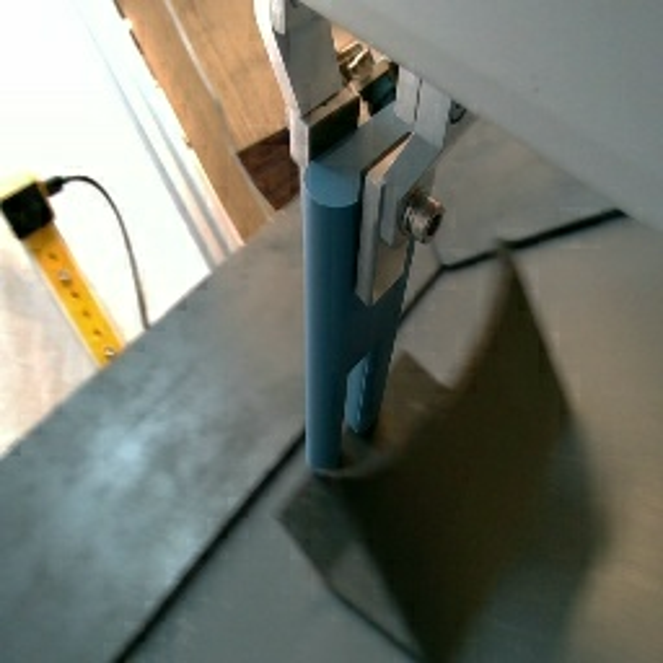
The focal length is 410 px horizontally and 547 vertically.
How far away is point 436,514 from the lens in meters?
0.151

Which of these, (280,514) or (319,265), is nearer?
(319,265)

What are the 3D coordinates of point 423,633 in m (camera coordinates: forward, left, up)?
(0.145, -0.036, -0.081)

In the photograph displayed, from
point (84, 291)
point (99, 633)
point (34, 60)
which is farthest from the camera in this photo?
point (34, 60)

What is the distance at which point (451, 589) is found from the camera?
0.500 feet

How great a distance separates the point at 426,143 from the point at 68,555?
0.363 m

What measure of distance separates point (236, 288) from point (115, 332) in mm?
153

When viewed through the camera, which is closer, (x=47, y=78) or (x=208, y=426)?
(x=208, y=426)

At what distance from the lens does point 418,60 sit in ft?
0.234

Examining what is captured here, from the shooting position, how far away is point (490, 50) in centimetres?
6.2

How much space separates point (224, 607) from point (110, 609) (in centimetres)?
10.5

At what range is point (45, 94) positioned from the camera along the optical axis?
503mm

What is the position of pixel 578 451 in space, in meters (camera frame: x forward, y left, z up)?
(0.179, -0.114, -0.039)

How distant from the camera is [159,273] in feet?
1.799

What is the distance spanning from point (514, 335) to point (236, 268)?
0.365m

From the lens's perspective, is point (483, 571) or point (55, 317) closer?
point (483, 571)

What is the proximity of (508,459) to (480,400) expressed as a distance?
26 mm

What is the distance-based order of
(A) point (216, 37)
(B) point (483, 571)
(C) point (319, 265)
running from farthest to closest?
1. (A) point (216, 37)
2. (B) point (483, 571)
3. (C) point (319, 265)

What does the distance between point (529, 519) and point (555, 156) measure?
0.145m

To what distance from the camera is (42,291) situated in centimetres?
48.9

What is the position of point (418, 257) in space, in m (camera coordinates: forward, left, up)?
(0.483, -0.112, 0.068)

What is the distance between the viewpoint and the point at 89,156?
0.519 meters

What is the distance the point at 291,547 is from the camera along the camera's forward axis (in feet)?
0.882
